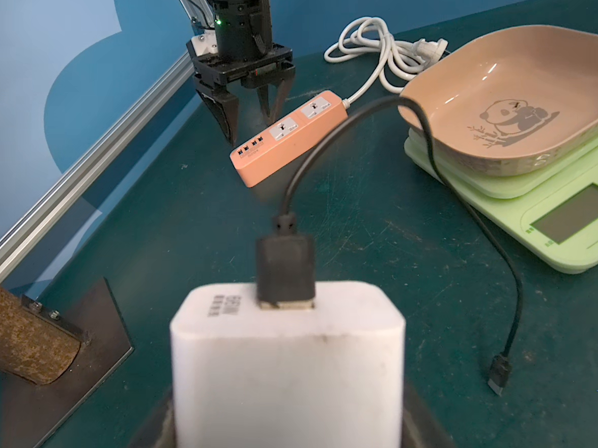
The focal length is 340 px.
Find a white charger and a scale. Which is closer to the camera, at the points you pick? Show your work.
White charger: at (288, 376), depth: about 6.3 cm
Scale: at (597, 211), depth: about 22.2 cm
Compare the depths: 6.3 < 22.2
Closer: white charger
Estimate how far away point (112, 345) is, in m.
0.343
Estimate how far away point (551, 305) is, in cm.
21.5
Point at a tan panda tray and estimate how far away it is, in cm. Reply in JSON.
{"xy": [529, 100], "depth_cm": 28.3}
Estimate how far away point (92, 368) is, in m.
0.332
